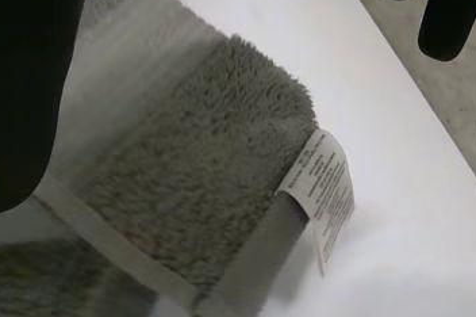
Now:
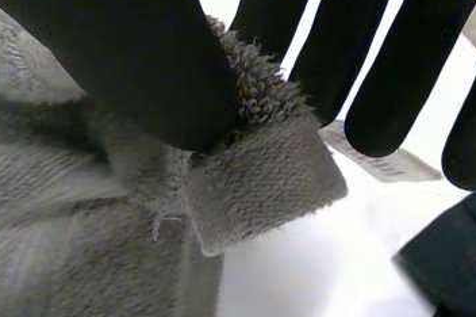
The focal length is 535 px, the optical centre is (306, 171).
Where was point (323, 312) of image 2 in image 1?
out of view
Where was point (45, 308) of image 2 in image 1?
out of view
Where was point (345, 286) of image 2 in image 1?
out of view
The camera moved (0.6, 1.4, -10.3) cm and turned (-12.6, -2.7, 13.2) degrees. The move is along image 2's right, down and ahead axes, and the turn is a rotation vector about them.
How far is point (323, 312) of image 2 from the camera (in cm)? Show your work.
In image 1: out of view, so can't triangulate
Depth by eye ≈ 26.7 cm
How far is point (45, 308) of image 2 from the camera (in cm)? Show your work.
In image 1: out of view, so can't triangulate
Depth by eye ≈ 18.7 cm
